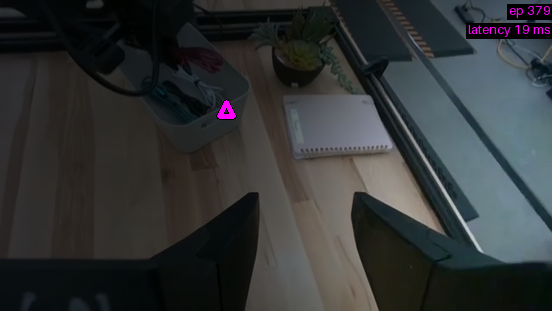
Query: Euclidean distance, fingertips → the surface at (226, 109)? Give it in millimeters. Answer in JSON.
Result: {"answer_mm": 332}
